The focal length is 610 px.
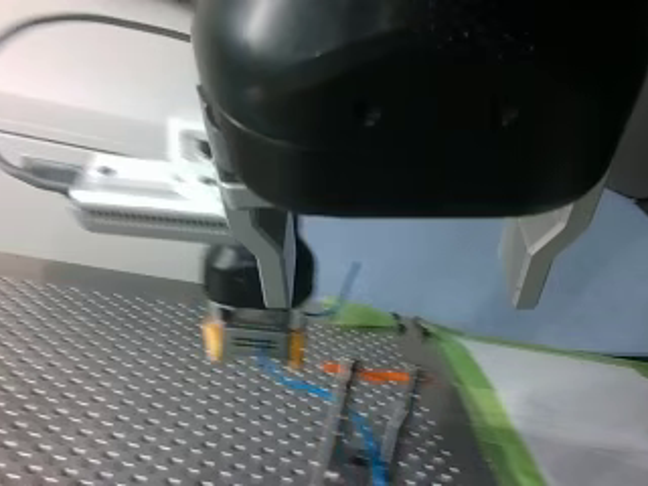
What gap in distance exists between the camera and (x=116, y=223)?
28.2 cm

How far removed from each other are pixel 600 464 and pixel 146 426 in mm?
377

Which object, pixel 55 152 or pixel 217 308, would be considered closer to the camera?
pixel 217 308

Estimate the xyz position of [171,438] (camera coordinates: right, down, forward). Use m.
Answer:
(-0.104, 0.133, 0.421)

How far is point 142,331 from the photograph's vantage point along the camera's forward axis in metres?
0.558

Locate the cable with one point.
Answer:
[294, 383]

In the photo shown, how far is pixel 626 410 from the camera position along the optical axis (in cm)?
63.8

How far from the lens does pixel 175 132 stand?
0.294 meters

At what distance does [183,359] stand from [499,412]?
11.27 inches

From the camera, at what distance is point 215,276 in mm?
372

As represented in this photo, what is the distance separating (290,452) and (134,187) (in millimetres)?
242

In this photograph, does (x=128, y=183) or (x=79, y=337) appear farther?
(x=79, y=337)

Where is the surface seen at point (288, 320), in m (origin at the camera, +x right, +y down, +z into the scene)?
(-0.023, 0.051, 0.400)

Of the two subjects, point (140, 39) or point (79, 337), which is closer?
point (79, 337)

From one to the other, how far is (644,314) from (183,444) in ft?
2.344

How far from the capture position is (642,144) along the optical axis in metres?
1.130

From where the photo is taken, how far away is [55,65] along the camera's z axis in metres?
1.099

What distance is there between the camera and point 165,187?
0.277 m
